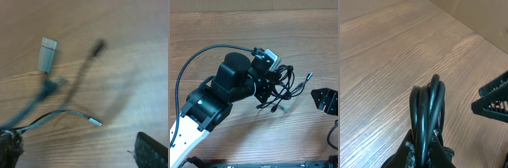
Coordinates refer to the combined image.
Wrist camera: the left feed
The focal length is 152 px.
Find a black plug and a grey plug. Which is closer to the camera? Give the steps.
Black plug: pixel (96, 46), depth ≈ 36.9 cm
Grey plug: pixel (47, 54), depth ≈ 44.4 cm
Compare the depths: 36.9 < 44.4
Answer: black plug
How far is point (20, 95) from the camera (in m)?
0.47
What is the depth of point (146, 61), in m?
0.31
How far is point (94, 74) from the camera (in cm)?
35.8
